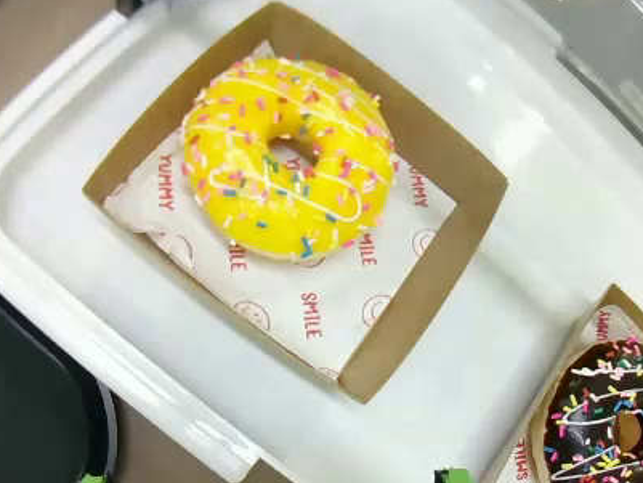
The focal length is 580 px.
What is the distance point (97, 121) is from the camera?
26.9 centimetres

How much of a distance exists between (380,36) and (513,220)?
0.115 m

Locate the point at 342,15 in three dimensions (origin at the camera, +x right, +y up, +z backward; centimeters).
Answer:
(1.1, 11.9, -29.3)

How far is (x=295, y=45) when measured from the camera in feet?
0.884

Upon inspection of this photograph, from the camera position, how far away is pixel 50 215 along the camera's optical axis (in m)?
0.254

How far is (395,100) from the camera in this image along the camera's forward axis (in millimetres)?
260

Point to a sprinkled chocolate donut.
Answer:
(613,429)

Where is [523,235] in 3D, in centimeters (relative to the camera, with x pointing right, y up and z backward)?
(9.5, 0.4, -26.5)

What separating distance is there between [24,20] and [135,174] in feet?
0.415

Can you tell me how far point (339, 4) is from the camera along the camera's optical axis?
0.295 m

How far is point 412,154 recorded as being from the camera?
10.49 inches

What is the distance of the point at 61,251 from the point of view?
249 mm

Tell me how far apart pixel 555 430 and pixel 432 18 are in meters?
0.215

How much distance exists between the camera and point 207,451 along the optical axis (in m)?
0.205

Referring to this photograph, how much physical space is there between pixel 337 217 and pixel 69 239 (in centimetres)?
12.3
